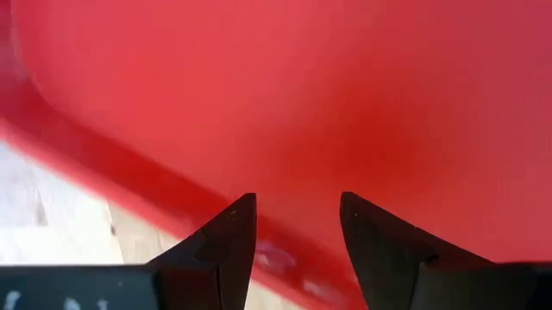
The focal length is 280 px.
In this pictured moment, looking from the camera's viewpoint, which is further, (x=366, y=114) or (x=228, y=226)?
(x=366, y=114)

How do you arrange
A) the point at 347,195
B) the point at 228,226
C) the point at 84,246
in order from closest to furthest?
1. the point at 228,226
2. the point at 347,195
3. the point at 84,246

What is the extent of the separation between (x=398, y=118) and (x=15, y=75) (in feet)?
0.65

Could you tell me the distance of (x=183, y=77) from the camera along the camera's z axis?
135 mm

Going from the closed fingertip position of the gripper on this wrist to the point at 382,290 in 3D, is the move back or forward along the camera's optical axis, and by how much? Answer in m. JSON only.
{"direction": "back", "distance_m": 0.032}

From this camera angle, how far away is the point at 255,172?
0.457ft

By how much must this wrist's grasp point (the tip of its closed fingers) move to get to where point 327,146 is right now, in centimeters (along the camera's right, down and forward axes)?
(1.3, -2.4, 2.0)

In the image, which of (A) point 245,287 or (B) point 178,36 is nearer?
(A) point 245,287

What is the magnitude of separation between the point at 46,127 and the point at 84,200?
45 millimetres

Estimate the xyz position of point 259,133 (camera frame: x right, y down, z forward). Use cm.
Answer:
(-0.9, -1.2, 13.4)

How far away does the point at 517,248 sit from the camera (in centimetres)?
12.3

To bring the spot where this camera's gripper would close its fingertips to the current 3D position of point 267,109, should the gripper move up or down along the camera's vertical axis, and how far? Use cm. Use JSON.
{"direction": "up", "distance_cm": 4.2}

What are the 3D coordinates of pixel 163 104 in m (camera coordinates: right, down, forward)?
(-0.058, -0.027, 0.141)

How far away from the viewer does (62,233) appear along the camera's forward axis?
17.0cm

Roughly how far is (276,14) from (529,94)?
0.11 metres

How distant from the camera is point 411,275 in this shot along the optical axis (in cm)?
6.3

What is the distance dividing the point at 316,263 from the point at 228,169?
0.07 metres

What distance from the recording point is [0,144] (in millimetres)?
165

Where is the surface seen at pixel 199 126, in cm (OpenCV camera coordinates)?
(-3.9, -1.6, 14.0)

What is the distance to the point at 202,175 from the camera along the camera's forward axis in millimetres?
146

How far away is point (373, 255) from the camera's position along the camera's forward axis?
3.20 inches

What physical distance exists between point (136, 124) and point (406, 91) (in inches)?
5.21

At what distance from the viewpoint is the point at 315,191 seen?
0.14 metres

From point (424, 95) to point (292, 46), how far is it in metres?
0.06

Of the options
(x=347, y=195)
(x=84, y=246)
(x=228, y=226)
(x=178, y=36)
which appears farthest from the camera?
(x=84, y=246)

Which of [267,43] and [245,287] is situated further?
[267,43]

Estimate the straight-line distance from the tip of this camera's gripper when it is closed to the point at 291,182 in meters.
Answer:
0.03
